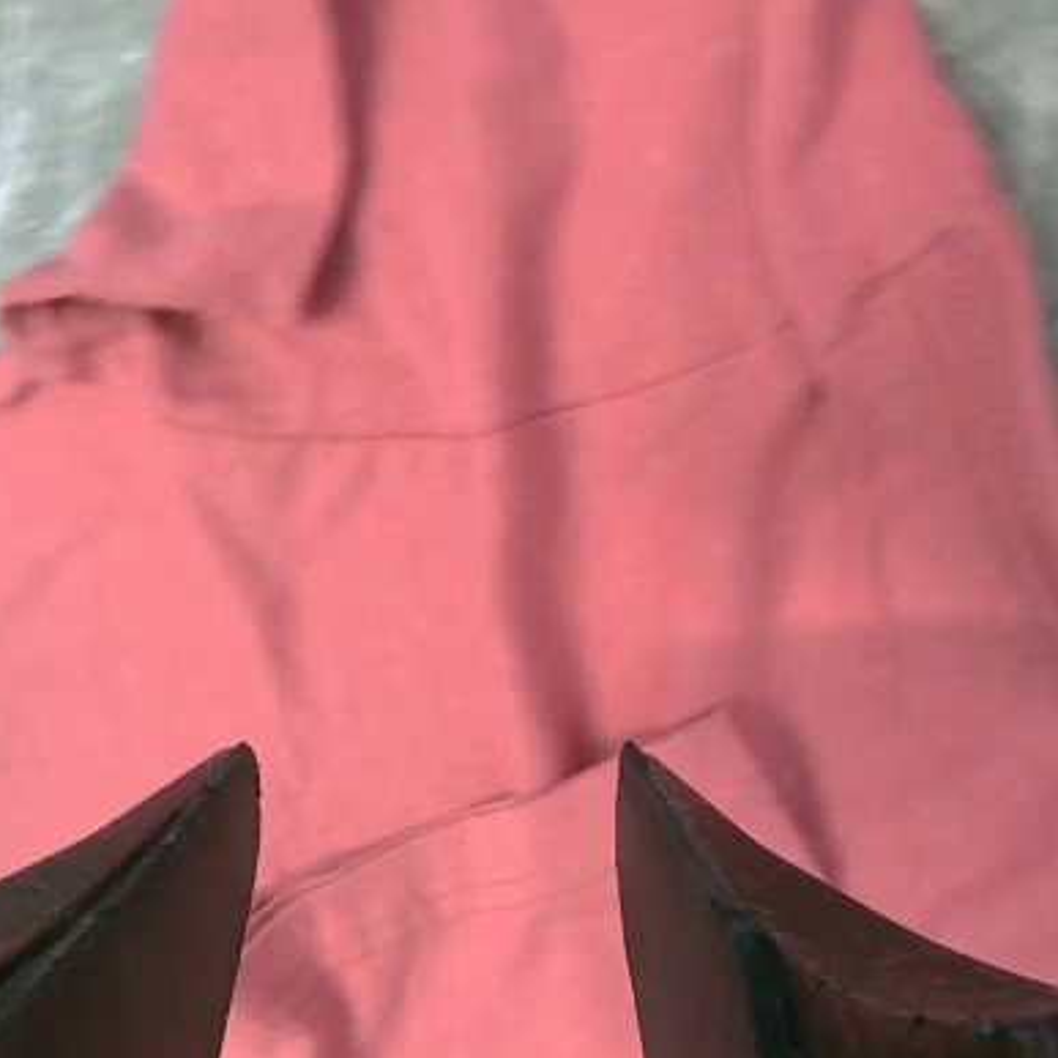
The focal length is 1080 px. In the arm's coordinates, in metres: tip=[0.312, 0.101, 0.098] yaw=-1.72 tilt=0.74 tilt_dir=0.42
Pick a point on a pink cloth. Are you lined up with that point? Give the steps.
Pink cloth: at (523, 381)
Where the gripper would land if it went straight down: (627, 633)
Gap right in the picture ≈ -0.024 m
Gap up in the picture ≈ 0.051 m
Picture right, in the arm's axes = (cos(yaw), sin(yaw)) = (cos(-1.72), sin(-1.72)) = (-0.149, -0.989)
Picture up, in the arm's axes = (-sin(yaw), cos(yaw)) = (0.989, -0.149)
Move = gap right × picture right + gap up × picture up = -0.024 × (-0.149, -0.989) + 0.051 × (0.989, -0.149) = (0.054, 0.016) m
Target = tip + move = (0.312, 0.101) + (0.054, 0.016) = (0.366, 0.117) m
Length of the move = √(0.054² + 0.016²) = 0.056 m
Lined up (within 0.02 m)? 0.056 ≥ 0.02, so no
